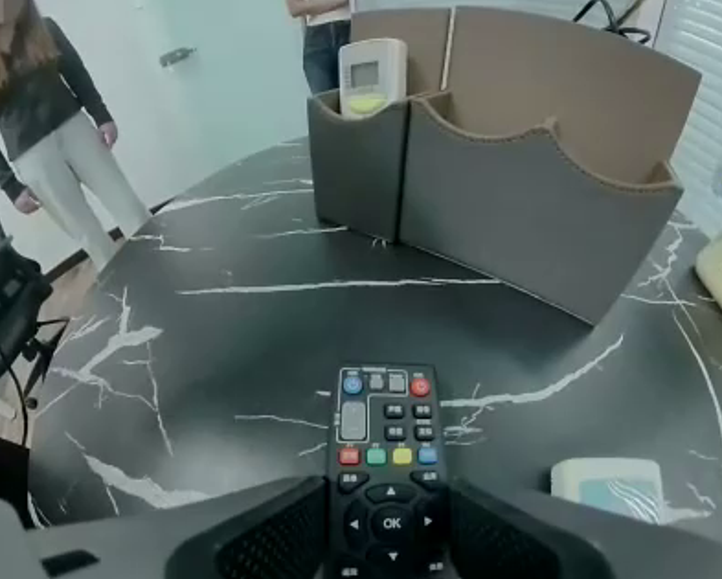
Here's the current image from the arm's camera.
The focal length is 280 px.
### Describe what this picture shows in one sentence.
A gripper is at a black remote control on a dark, white-veined tabletop, with a desk organizer holding a white remote, another white object nearby, and people standing in the background.

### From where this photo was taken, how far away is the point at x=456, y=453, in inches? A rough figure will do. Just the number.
4

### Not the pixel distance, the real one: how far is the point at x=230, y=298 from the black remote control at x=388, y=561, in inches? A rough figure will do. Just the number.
7

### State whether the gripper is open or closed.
Partly open, around a remote

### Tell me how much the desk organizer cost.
Can't tell from the photo

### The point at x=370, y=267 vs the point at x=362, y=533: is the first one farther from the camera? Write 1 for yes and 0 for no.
1

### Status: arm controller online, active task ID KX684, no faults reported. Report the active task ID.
KX684

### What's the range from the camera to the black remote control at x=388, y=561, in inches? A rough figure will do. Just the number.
3

